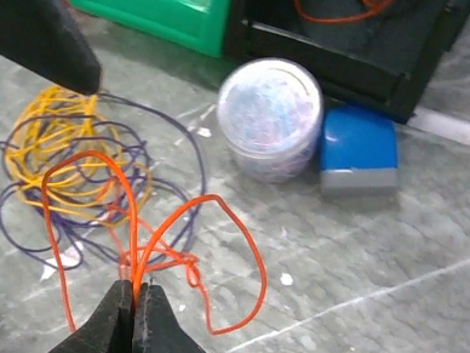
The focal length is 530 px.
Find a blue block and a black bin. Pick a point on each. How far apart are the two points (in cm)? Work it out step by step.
Blue block: at (360, 134), depth ≈ 30.8 cm
Black bin: at (353, 60), depth ≈ 29.3 cm
Gap across the image ≈ 4.0 cm
Depth gap = 30.8 - 29.3 = 1.5 cm
Distance = √(gap across the image² + depth gap²) = √(4.0² + 1.5²) = 4.3 cm
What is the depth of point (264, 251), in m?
0.333
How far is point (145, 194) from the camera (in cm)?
35.8
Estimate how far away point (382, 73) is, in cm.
28.9
